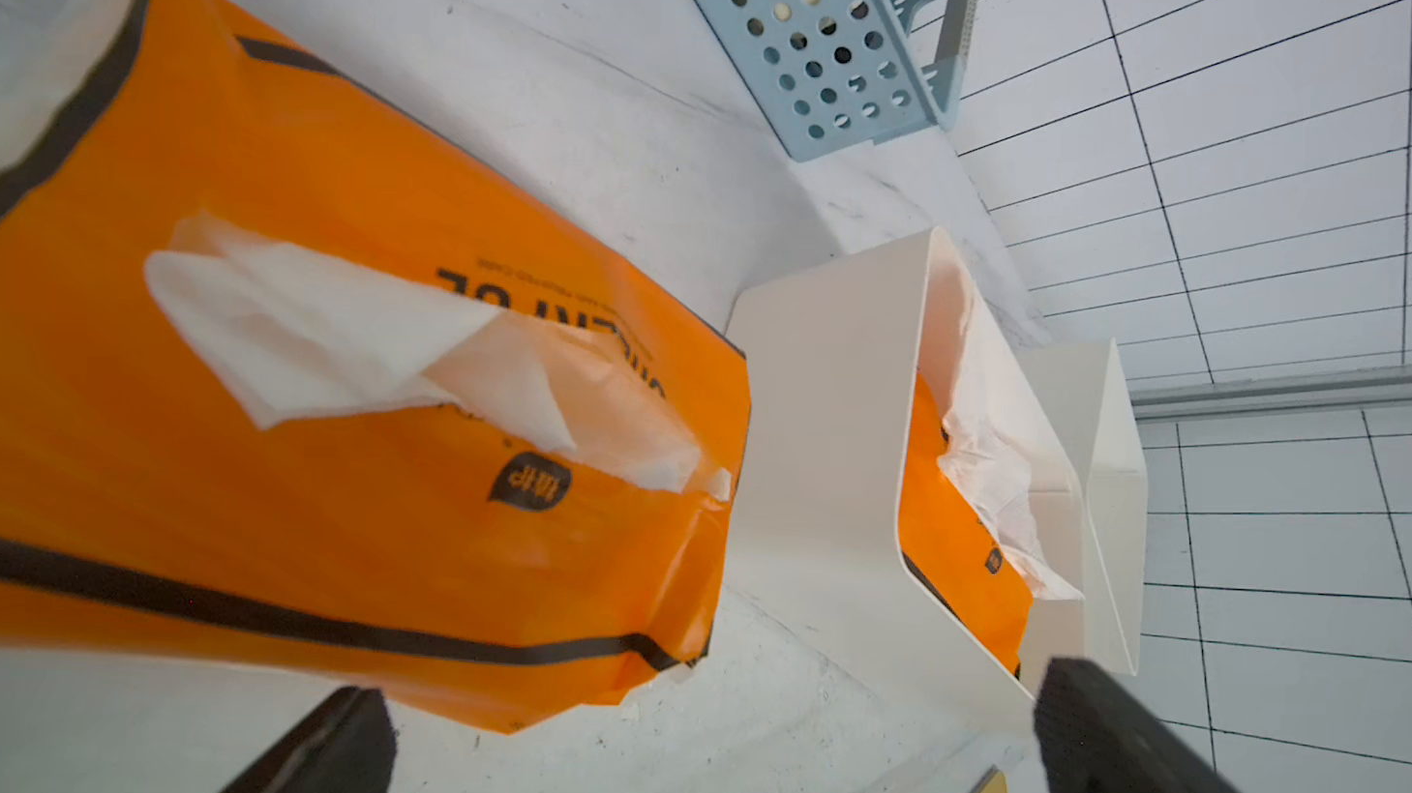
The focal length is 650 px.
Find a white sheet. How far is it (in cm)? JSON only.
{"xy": [337, 347], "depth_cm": 9.1}
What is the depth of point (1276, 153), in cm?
53.9
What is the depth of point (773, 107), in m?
0.34
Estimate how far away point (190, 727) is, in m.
0.14
